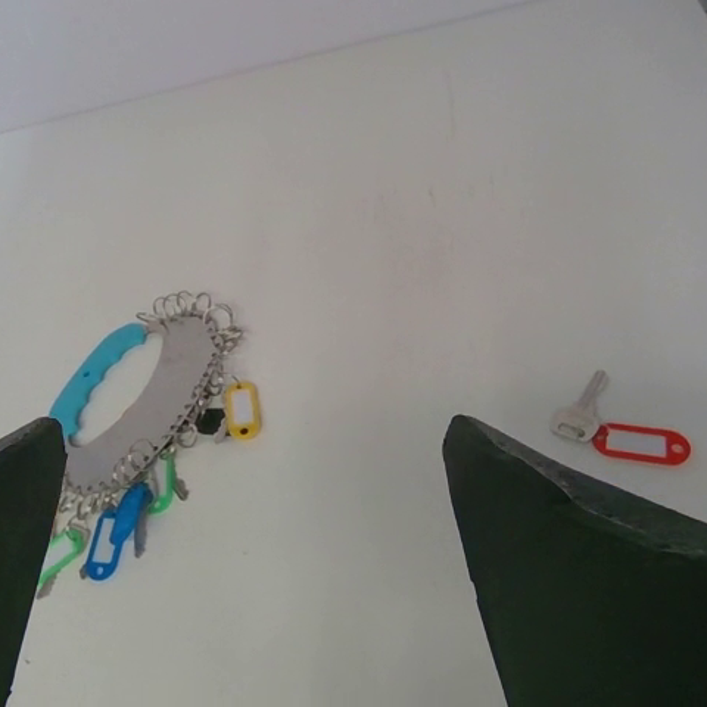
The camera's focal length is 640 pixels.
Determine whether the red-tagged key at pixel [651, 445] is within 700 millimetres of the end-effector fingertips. Yep
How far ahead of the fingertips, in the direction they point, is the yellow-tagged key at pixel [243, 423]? Approximately 162 millimetres.
